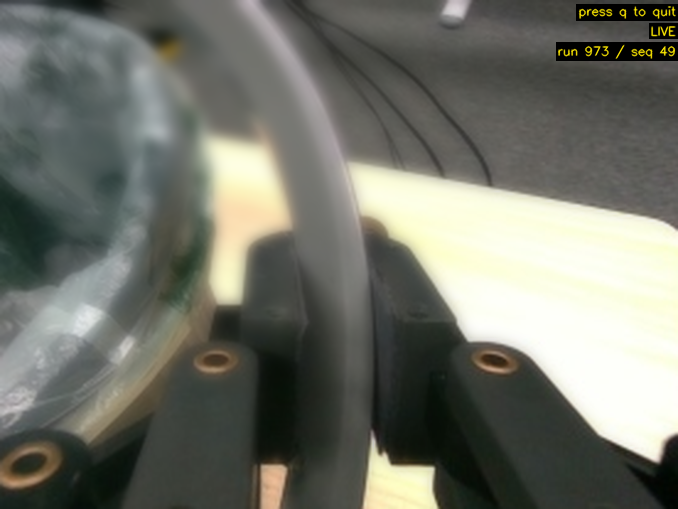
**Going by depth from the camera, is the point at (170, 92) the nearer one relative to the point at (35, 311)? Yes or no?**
yes

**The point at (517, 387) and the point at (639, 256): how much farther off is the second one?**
38.2 centimeters

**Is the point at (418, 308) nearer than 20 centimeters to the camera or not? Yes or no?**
yes

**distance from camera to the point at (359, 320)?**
9.0 centimeters

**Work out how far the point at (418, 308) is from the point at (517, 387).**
1.8 centimeters

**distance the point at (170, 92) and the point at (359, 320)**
14.1 centimeters

